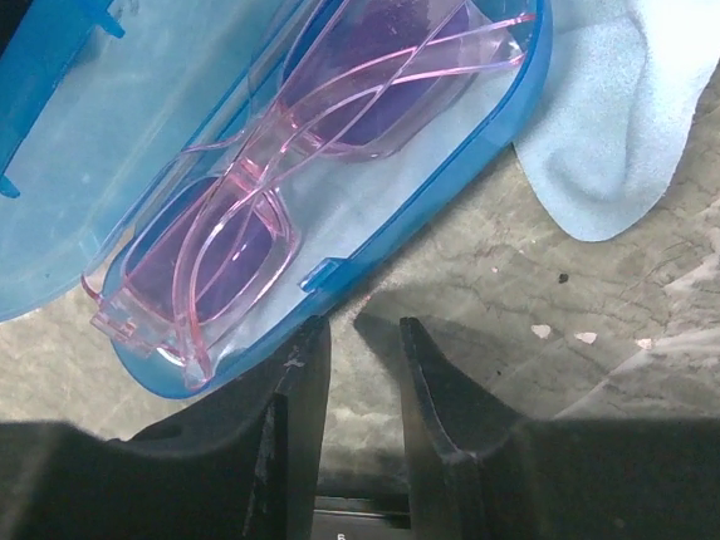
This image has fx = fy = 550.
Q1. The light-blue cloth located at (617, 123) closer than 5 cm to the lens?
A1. no

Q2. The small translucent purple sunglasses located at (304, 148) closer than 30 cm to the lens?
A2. yes

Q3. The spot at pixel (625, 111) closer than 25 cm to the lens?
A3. yes

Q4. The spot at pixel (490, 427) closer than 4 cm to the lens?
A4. no

